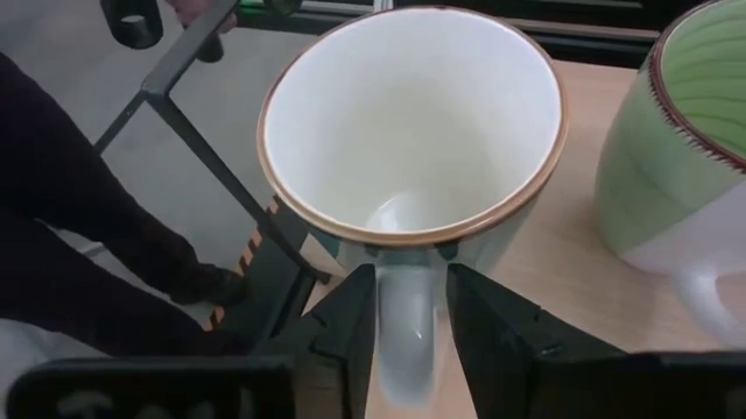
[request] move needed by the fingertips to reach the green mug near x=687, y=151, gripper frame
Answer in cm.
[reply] right 8.6 cm, up 3.2 cm and forward 2.0 cm
